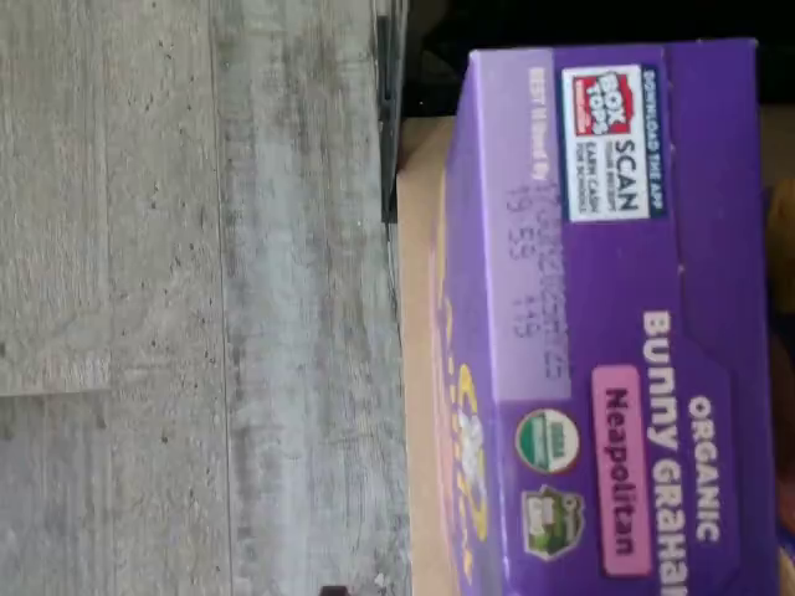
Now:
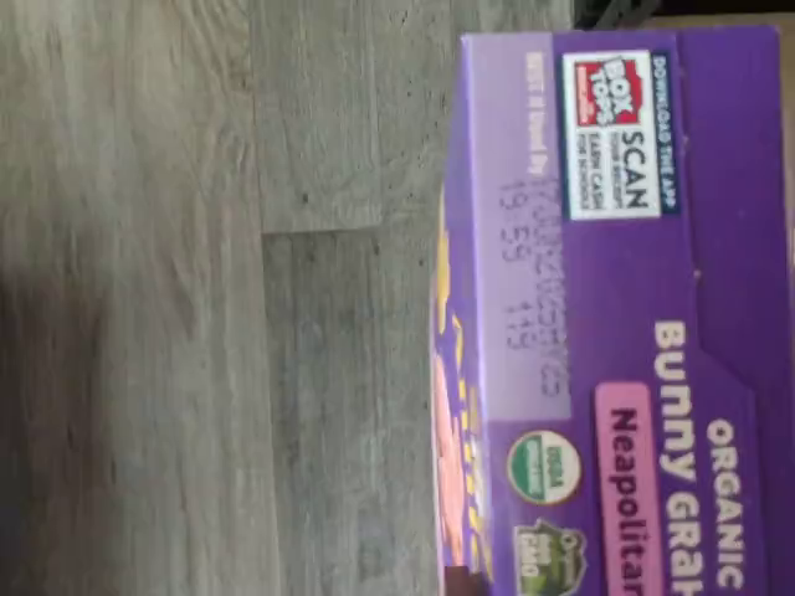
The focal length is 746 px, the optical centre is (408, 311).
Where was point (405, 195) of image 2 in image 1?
[145, 344]
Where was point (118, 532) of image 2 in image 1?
out of view
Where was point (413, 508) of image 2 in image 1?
out of view
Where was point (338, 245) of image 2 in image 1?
[46, 415]
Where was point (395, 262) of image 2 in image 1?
[128, 439]
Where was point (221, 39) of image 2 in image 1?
out of view
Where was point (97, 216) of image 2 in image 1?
out of view
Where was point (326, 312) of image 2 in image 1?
[24, 512]
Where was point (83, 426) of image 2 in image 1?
out of view
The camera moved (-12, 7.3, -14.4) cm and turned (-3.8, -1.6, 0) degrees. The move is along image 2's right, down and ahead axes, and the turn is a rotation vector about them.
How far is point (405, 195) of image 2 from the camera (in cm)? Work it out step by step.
Same point in image 1: (145, 344)
Lens distortion: small
With the camera's turn undone = (145, 344) rotated by (3.8, 1.6, 0) degrees = (168, 294)
Disparity in x = 168 − 405 = -237 px
Pixels from centre = 168 − 408 = -240 px
Depth = (focal length × move right − pixels from centre × move ahead) / disparity = (746 × (-12) − (-240) × (-14.4)) / (-237) = (-8952 − 3456) / (-237) = -12408 / (-237) = 52.4 cm
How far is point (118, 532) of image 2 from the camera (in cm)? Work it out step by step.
Same point in image 1: out of view, so can't triangulate
Estimated depth ≈ 52.2 cm
